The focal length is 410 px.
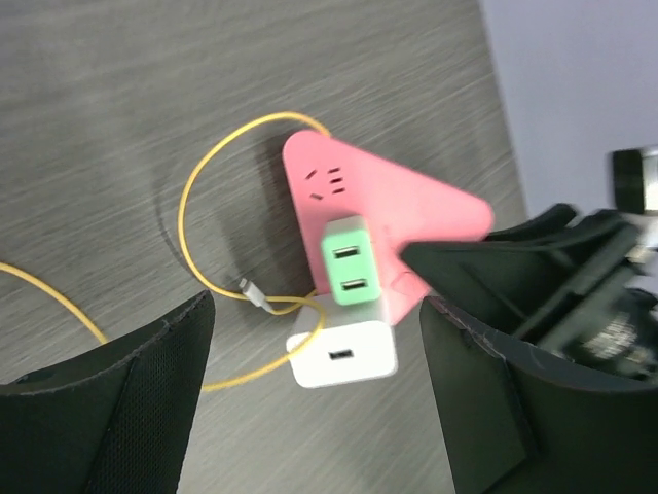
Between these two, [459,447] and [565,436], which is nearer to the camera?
[565,436]

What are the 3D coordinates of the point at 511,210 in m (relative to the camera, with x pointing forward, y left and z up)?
(0.432, -0.195, 0.042)

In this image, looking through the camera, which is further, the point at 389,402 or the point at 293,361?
the point at 389,402

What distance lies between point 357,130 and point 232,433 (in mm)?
229

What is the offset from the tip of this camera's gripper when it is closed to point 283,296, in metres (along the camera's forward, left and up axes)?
(0.126, 0.029, -0.014)

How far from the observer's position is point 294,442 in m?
0.290

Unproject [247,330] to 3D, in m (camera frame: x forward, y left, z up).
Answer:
(0.262, 0.054, -0.053)

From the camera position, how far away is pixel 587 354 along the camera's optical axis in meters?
0.235

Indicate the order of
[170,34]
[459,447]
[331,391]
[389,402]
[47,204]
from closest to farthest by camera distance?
[459,447]
[47,204]
[170,34]
[331,391]
[389,402]

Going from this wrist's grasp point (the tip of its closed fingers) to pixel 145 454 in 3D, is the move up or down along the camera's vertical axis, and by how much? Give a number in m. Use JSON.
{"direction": "down", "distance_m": 0.028}

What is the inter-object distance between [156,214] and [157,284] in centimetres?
3.9

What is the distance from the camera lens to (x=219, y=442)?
0.256 metres

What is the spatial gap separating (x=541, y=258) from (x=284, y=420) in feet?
0.653

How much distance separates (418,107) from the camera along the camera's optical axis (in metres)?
0.340

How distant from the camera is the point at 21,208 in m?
0.189

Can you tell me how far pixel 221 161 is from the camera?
9.61 inches

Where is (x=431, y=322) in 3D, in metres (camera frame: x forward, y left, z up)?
(0.132, -0.033, -0.024)

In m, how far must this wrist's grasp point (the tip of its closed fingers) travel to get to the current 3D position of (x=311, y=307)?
0.093

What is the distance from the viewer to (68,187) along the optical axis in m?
0.199

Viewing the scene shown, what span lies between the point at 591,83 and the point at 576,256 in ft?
0.860

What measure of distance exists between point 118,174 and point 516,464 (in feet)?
0.709

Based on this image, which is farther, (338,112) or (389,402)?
(389,402)

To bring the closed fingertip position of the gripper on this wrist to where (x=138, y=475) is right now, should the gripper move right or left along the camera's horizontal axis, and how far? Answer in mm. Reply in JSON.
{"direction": "left", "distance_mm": 38}

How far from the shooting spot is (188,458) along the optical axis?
245 mm

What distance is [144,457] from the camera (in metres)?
0.089

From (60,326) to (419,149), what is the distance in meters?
0.284

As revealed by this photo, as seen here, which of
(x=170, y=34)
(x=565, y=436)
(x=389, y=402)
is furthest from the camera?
(x=389, y=402)
